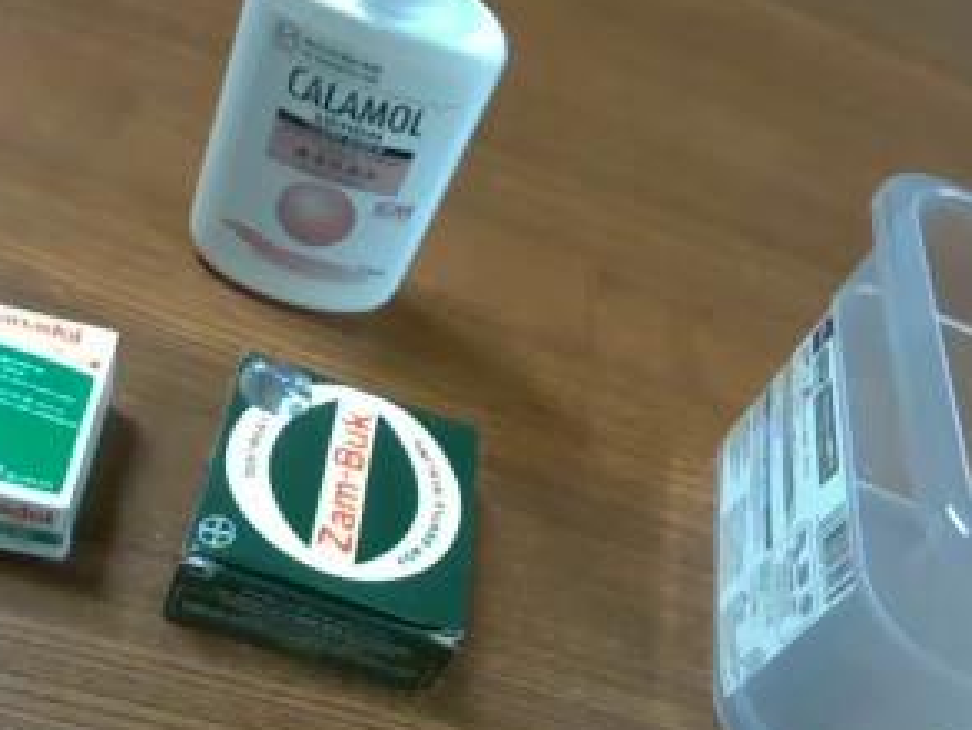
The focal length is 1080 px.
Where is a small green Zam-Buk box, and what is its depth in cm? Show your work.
Location: (333, 529)
Endpoints: (206, 483), (469, 564)
Apparent size = √((469 - 206)² + (564 - 483)²) = 275 px
Actual size ≈ 6.0 cm
Distance = focal length · actual size / apparent size = 1080 · 6.0 / 275 = 23.6 cm
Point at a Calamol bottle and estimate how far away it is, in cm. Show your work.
Location: (369, 48)
Endpoints: (241, 28), (489, 92)
Apparent size = √((489 - 241)² + (92 - 28)²) = 256 px
Actual size ≈ 6.0 cm
Distance = focal length · actual size / apparent size = 1080 · 6.0 / 256 = 25.3 cm
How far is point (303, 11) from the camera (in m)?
0.241
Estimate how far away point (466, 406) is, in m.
0.308
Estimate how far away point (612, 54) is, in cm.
47.4
